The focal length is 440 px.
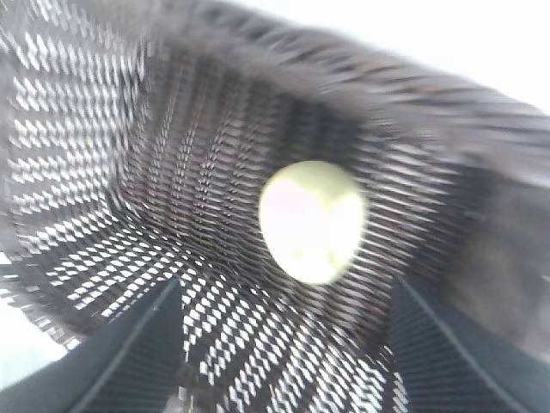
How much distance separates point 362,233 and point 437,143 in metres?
0.061

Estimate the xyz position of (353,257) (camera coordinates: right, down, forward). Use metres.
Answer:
(0.042, 0.034, 0.245)

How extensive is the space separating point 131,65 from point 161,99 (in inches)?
1.03

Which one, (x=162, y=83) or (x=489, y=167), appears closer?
(x=489, y=167)

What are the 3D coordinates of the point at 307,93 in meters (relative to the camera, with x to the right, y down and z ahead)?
(0.015, -0.054, 0.231)

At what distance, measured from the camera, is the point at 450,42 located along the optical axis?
0.689ft

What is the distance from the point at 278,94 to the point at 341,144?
43 mm

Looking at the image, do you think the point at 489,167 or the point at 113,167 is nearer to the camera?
the point at 489,167

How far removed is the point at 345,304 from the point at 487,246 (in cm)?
8.1

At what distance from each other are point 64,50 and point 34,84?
2.4cm

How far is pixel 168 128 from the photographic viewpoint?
26.8 cm

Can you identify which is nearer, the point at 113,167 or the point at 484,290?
the point at 484,290

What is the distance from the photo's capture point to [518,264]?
0.710 feet

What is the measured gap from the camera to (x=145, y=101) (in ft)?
0.889

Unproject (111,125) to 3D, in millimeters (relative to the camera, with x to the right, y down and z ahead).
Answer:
(-102, -44, 271)

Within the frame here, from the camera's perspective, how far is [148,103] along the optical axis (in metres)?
0.271

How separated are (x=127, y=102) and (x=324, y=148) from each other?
12.6 cm

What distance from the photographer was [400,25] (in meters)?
0.217

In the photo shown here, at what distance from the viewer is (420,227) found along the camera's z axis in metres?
0.228

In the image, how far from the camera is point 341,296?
25.1cm

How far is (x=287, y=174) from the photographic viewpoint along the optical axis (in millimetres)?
239
